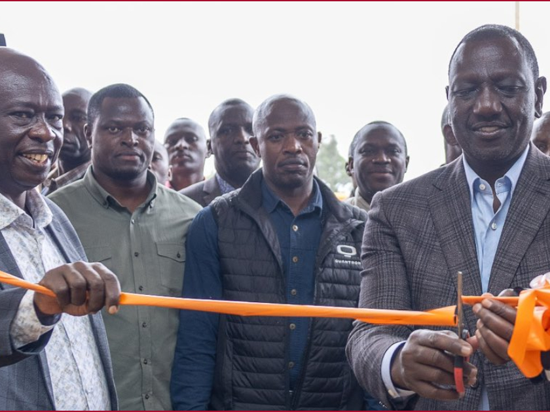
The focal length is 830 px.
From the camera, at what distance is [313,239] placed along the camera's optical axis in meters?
4.93

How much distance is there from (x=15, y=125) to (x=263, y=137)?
2.25 metres

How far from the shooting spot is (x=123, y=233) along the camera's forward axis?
16.1ft

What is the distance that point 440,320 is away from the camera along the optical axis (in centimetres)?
287

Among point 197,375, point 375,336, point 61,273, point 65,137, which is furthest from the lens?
point 65,137

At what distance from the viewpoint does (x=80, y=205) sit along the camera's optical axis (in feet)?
16.4

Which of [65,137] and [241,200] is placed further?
[65,137]

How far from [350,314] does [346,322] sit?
1.87 m

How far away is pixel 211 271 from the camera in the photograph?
4.73m

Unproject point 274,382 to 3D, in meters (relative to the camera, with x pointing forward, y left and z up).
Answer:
(4.56, 0.00, -0.98)

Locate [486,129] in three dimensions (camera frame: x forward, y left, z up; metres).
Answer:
(3.37, -0.86, 0.31)

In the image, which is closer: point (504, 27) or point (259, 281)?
point (504, 27)

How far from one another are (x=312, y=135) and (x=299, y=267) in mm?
1093

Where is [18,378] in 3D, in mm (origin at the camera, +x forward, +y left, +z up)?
(3079, 962, -646)

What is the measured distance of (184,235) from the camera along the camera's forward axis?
5.05 meters

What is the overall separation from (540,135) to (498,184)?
9.07ft

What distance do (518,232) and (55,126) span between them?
2027 millimetres

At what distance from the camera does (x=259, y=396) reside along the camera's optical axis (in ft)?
14.9

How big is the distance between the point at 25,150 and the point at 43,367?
0.94 m

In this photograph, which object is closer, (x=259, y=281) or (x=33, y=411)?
(x=33, y=411)

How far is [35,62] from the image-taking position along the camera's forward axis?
142 inches

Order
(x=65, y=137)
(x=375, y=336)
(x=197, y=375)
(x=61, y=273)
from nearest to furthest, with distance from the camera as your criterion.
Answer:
(x=61, y=273) → (x=375, y=336) → (x=197, y=375) → (x=65, y=137)

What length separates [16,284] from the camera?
2.89 metres
